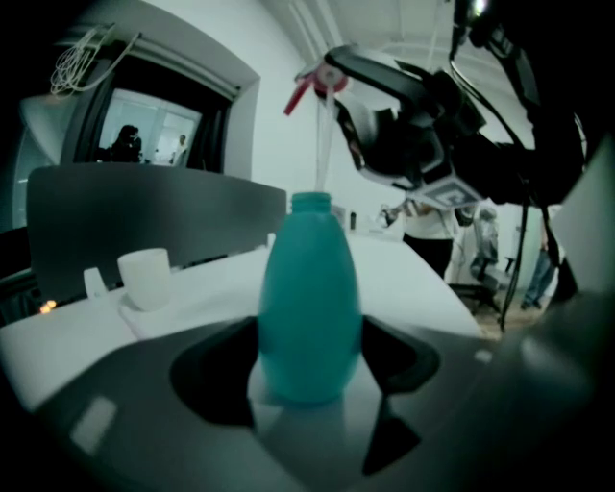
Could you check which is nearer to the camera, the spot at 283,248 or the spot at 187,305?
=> the spot at 283,248
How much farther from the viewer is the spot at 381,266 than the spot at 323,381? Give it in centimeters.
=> 31.1 centimetres
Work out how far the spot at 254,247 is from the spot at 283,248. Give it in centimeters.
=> 46.5 centimetres
